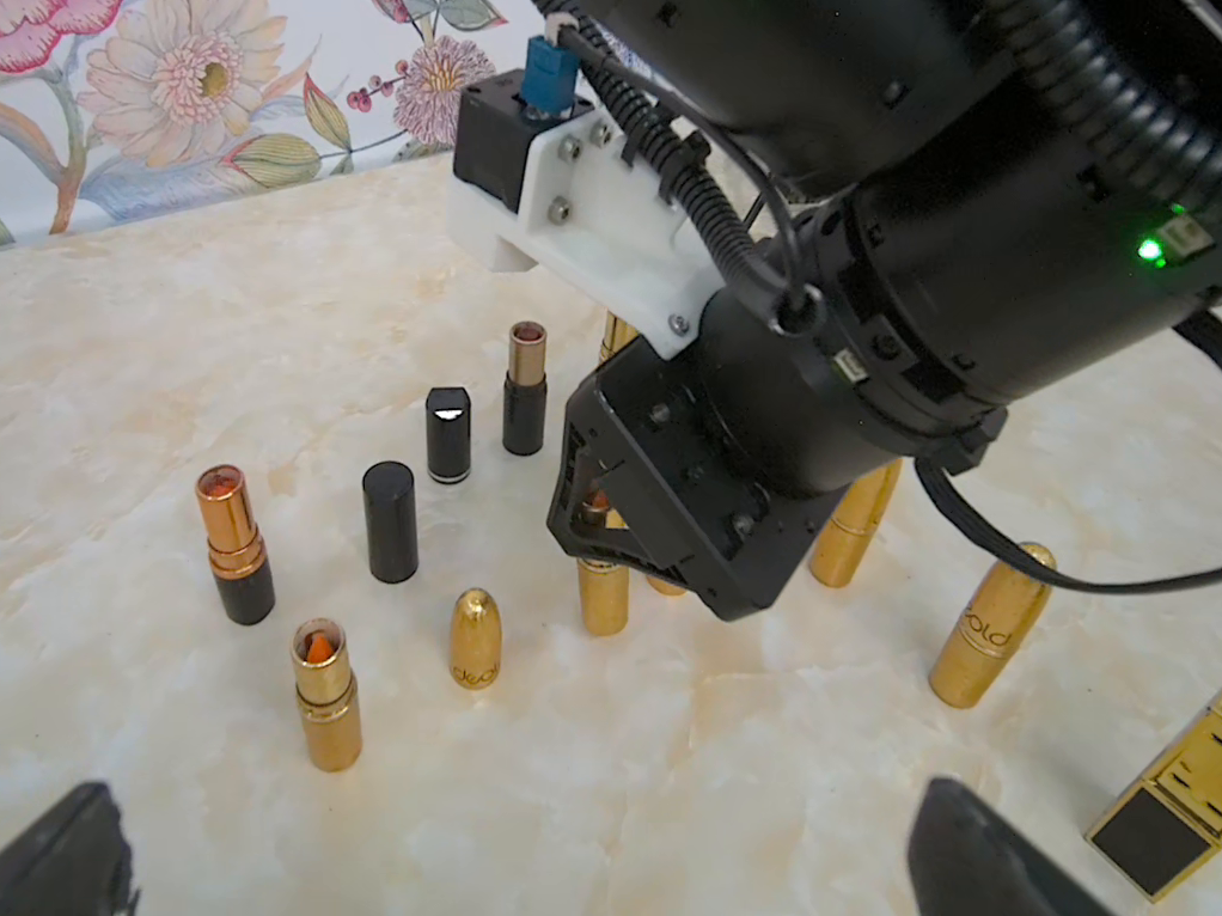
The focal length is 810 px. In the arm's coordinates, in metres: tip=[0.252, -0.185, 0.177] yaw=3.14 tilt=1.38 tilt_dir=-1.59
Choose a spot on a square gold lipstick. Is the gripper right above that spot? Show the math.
Square gold lipstick: at (1211, 782)
Going straight down, the gripper lands: below the picture
Error right in the picture ≈ 0.204 m
Error up in the picture ≈ 0.068 m
Picture right, in the arm's axes = (cos(yaw), sin(yaw)) = (cos(3.14), sin(3.14)) = (-1.000, 0.002)
Picture up, in the arm's axes = (-sin(yaw), cos(yaw)) = (-0.002, -1.000)
Move = error right × picture right + error up × picture up = 0.204 × (-1.000, 0.002) + 0.068 × (-0.002, -1.000) = (-0.204, -0.068) m
New position = tip + move = (0.252, -0.185) + (-0.204, -0.068) = (0.048, -0.253) m
Distance to move = √((-0.204)² + (-0.068)²) = 0.215 m
Lined up (within 0.02 m)? 0.215 ≥ 0.02, so no
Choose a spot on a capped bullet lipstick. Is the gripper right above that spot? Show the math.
Capped bullet lipstick: at (988, 627)
Going straight down, the gripper lands: below the picture
Error right in the picture ≈ 0.168 m
Error up in the picture ≈ 0.123 m
Picture right, in the arm's axes = (cos(yaw), sin(yaw)) = (cos(3.14), sin(3.14)) = (-1.000, 0.002)
Picture up, in the arm's axes = (-sin(yaw), cos(yaw)) = (-0.002, -1.000)
Move = error right × picture right + error up × picture up = 0.168 × (-1.000, 0.002) + 0.123 × (-0.002, -1.000) = (-0.168, -0.123) m
New position = tip + move = (0.252, -0.185) + (-0.168, -0.123) = (0.084, -0.308) m
Distance to move = √((-0.168)² + (-0.123)²) = 0.208 m
Lined up (within 0.02 m)? 0.208 ≥ 0.02, so no
